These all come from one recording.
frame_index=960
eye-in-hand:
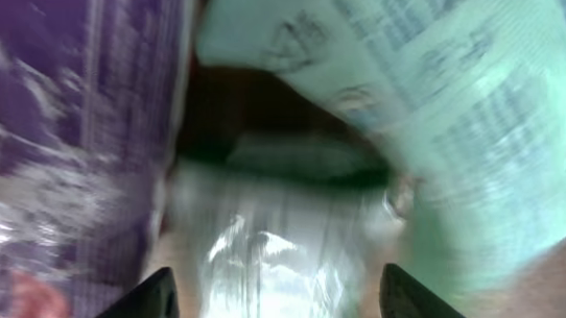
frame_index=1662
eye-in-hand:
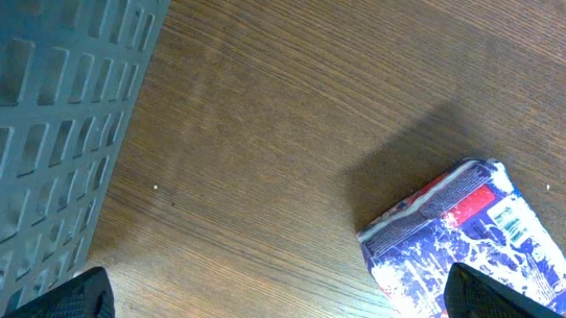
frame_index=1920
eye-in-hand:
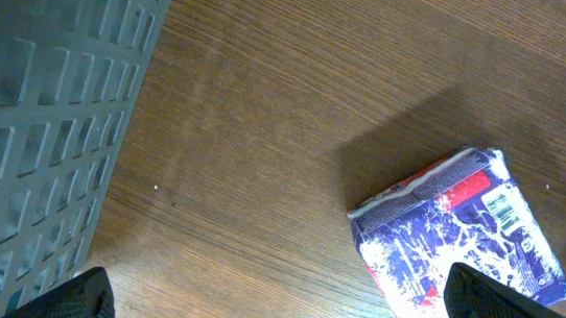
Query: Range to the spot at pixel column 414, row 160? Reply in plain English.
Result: The range from the camera to the spot at pixel column 414, row 160 is 0.293 metres.
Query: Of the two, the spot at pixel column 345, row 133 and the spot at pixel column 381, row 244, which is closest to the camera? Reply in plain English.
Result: Depth-wise, of the spot at pixel column 345, row 133 and the spot at pixel column 381, row 244, the nearer is the spot at pixel column 381, row 244.
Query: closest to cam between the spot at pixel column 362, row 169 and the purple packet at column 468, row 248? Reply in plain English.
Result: The spot at pixel column 362, row 169 and the purple packet at column 468, row 248 differ in depth, and the closer of them is the purple packet at column 468, row 248.
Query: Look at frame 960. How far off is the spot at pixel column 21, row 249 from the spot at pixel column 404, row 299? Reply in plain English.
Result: The spot at pixel column 404, row 299 and the spot at pixel column 21, row 249 sit about 0.084 metres from each other.
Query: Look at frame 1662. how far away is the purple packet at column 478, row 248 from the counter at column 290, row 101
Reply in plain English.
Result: The purple packet at column 478, row 248 lies at a distance from the counter at column 290, row 101 of about 0.183 metres.
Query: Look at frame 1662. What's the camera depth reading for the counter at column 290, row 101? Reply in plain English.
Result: The estimated depth of the counter at column 290, row 101 from the camera is 0.291 metres.
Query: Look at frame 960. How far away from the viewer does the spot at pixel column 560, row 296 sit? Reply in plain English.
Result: Relative to the camera, the spot at pixel column 560, row 296 sits at a depth of 0.142 metres.
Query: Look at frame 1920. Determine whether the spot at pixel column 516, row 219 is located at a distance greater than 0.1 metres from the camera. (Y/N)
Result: Y
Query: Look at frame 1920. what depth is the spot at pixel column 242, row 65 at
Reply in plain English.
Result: From where the picture was taken, the spot at pixel column 242, row 65 is about 0.289 metres away.
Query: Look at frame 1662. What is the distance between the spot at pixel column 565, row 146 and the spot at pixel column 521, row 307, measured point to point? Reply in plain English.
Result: The straight-line distance between the spot at pixel column 565, row 146 and the spot at pixel column 521, row 307 is 0.290 metres.
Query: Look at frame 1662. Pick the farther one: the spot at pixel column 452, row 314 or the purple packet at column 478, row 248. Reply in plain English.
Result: Comparing the spot at pixel column 452, row 314 with the purple packet at column 478, row 248, the object at greater depth is the purple packet at column 478, row 248.
